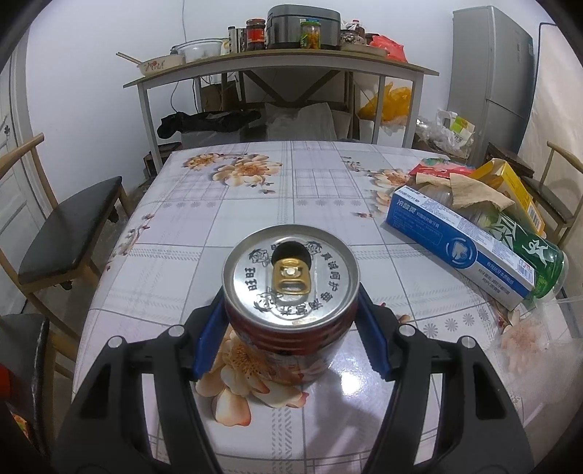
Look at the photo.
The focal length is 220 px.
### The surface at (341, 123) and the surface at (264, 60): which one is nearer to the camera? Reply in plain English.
Of the surface at (341, 123) and the surface at (264, 60), the lower depth value goes to the surface at (264, 60).

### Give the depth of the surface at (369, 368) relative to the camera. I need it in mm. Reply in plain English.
The surface at (369, 368) sits 133 mm from the camera.

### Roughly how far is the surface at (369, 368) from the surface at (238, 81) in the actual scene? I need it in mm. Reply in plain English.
The surface at (369, 368) and the surface at (238, 81) are 1993 mm apart.

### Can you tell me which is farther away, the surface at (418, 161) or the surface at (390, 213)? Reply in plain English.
Of the surface at (418, 161) and the surface at (390, 213), the more distant from the viewpoint is the surface at (418, 161).

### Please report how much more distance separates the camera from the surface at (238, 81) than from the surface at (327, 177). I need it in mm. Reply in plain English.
The range offset of the surface at (238, 81) beyond the surface at (327, 177) is 1159 mm.

